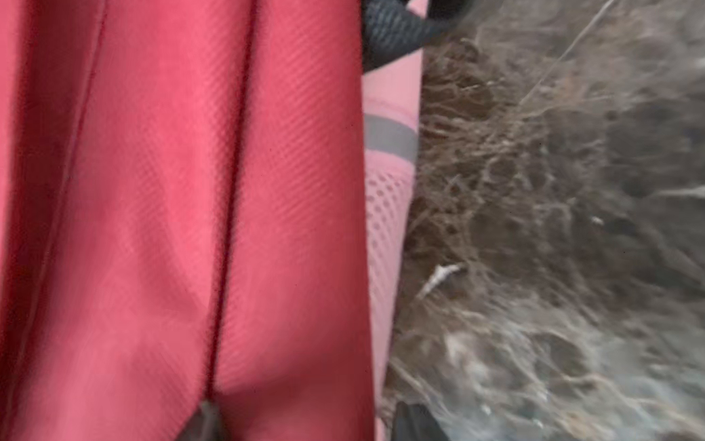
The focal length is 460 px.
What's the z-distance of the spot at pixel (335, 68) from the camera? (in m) around 0.083 m
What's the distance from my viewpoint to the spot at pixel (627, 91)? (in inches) around 5.6 in
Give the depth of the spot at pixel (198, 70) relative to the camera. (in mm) around 78 mm
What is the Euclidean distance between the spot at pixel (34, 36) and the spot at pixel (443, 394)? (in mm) around 149 mm
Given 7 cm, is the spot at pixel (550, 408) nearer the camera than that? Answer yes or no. no
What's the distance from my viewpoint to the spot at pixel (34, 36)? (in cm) around 8.0 cm
